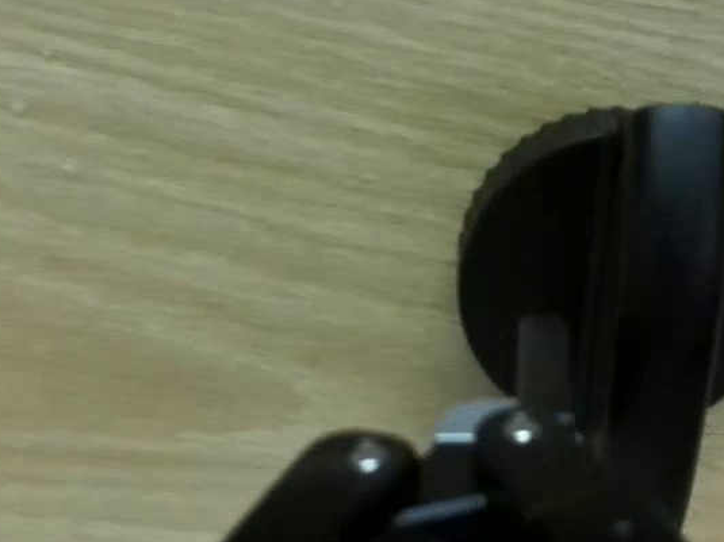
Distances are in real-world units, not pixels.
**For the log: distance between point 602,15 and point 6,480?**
6.8 inches or so.

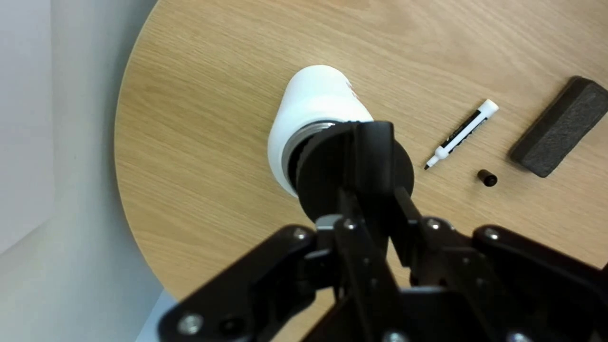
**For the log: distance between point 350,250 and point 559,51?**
18.4 inches or so.

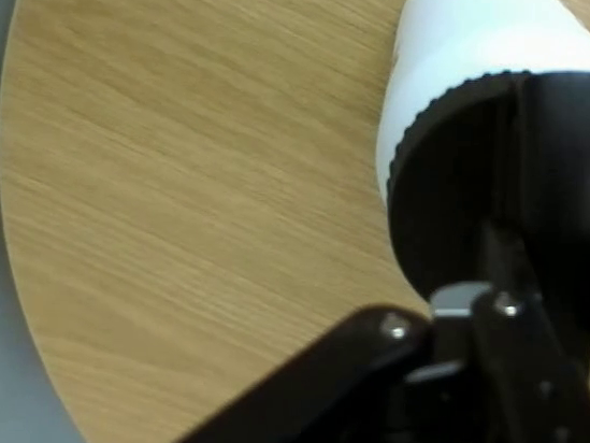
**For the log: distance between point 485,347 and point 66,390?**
19.6 inches or so.

